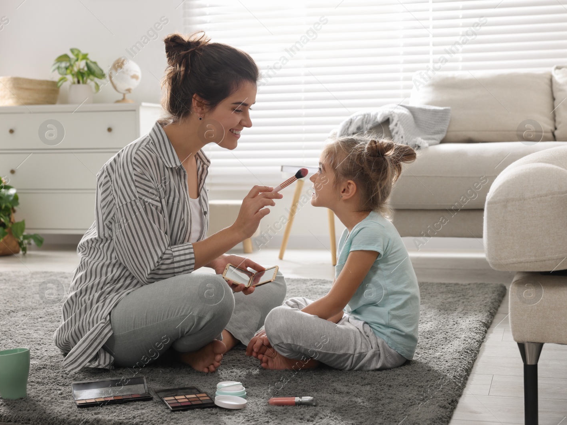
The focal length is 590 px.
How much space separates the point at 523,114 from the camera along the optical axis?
2.76 m

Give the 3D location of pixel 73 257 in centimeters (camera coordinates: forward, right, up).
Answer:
(329, -117, -25)

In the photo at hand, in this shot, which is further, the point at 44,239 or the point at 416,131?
the point at 44,239

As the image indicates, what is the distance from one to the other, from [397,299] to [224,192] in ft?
8.24

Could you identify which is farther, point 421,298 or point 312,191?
point 312,191

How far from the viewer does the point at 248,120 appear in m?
1.42

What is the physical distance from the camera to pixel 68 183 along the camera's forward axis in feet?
11.1

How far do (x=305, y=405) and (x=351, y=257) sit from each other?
339 mm

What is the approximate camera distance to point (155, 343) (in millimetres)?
1292

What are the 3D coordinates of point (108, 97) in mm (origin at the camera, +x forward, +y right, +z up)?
(3770, -1112, 730)

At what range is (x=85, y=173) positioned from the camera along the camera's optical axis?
336 cm

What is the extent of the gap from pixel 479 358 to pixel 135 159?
0.94 metres

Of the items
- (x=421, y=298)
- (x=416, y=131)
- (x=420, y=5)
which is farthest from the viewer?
(x=420, y=5)

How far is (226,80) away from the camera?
4.41ft

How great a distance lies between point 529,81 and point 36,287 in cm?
242

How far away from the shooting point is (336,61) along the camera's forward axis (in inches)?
139

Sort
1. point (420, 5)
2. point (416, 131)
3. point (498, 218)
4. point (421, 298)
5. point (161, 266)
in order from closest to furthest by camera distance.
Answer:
point (498, 218) → point (161, 266) → point (421, 298) → point (416, 131) → point (420, 5)

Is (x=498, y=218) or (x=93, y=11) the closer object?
(x=498, y=218)

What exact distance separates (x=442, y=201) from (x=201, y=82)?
127cm

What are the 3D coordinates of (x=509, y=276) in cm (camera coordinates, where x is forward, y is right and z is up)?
(246, 95, -27)

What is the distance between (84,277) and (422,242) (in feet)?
7.14

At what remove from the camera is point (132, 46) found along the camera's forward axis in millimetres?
3752

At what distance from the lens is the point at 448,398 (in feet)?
3.67
